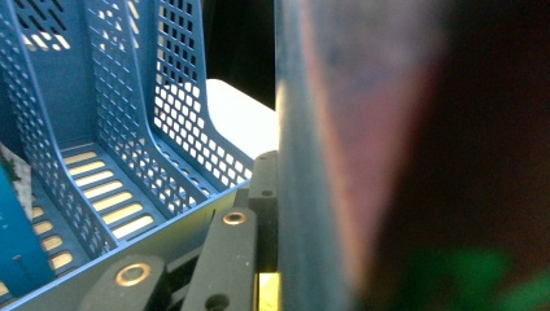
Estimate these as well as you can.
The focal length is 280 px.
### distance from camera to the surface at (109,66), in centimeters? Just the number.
31.2

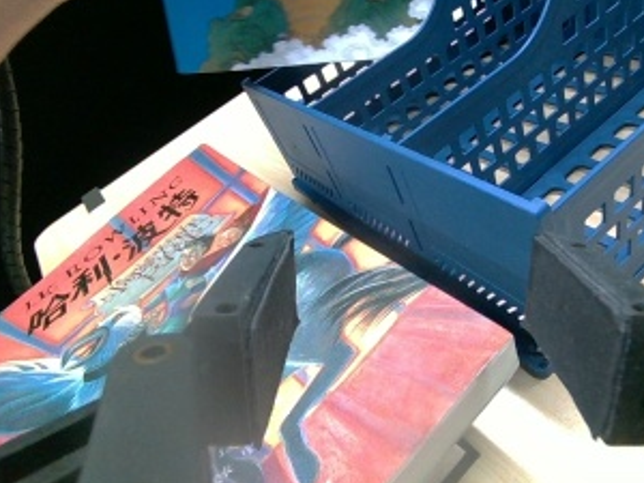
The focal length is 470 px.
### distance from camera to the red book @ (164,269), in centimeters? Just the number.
24.8

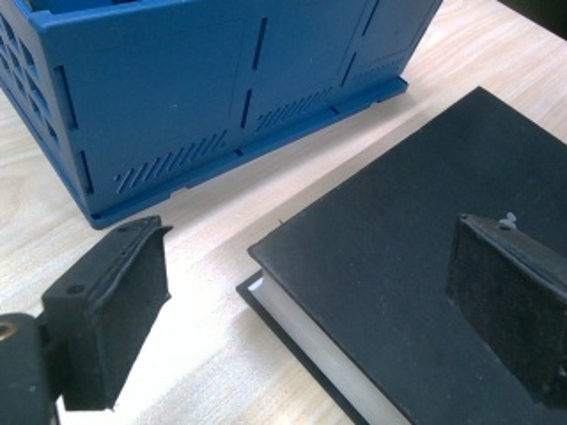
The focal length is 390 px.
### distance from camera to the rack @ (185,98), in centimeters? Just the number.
15.8

